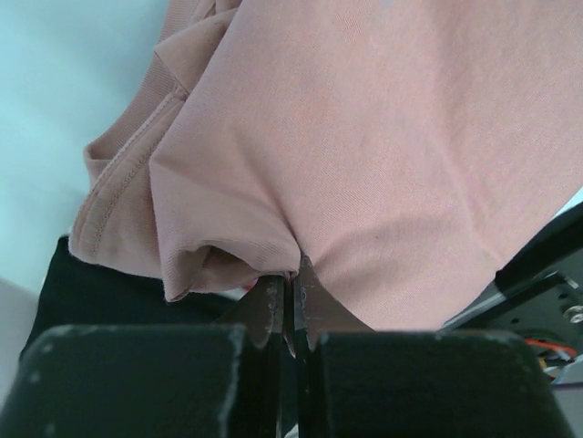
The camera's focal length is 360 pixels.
From the viewpoint of this shot, is the spot at (387, 302) under 9.1 cm away?
No

Which of these two is further from the camera: the spot at (89, 95), the spot at (357, 147)?
spot at (89, 95)

Tell me which of the spot at (199, 131) and the spot at (418, 174) sits nearer to the lens.
spot at (199, 131)

Distance of the spot at (363, 69) from the lens? In cm, please.
14.9

Let me know the depth of the spot at (352, 68). In cm, please.
14.6

Checking: how far is the spot at (363, 69) from the spot at (199, 131)? In cm, please.
7.3

